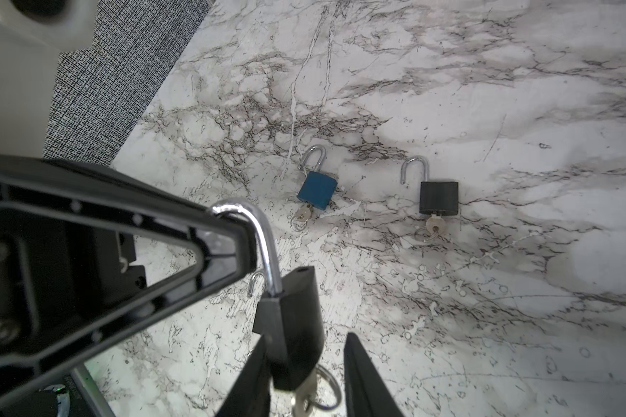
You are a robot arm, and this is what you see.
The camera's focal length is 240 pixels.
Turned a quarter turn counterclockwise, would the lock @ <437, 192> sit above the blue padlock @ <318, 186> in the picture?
yes
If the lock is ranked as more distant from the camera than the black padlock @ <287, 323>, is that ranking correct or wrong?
correct
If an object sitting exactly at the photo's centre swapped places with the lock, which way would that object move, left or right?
right
